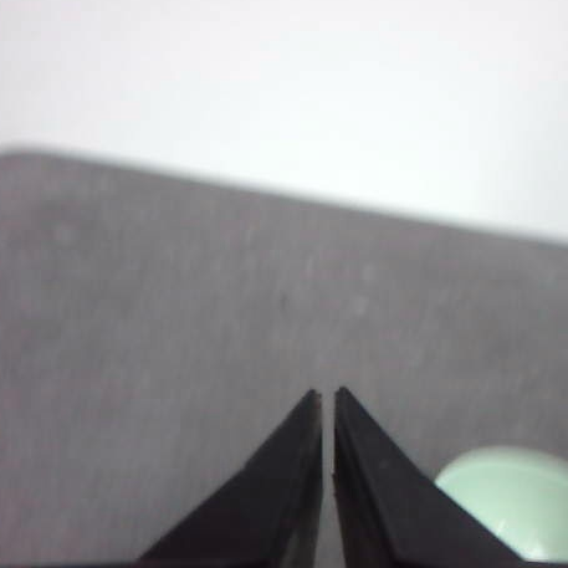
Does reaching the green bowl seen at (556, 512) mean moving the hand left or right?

To center on the green bowl seen at (556, 512), the arm must translate right.

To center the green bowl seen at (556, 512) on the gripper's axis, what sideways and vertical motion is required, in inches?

In the tool frame, pointing the fingers straight at the green bowl seen at (556, 512) calls for a shift of 5.0 inches right and 6.7 inches down.

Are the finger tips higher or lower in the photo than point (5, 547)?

The finger tips are higher in the photo.

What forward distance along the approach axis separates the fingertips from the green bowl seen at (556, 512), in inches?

For the fingertips to be even with the green bowl seen at (556, 512), the arm must advance 5.8 inches.

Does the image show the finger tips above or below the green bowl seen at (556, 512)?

The finger tips appear above the green bowl seen at (556, 512) in the image.

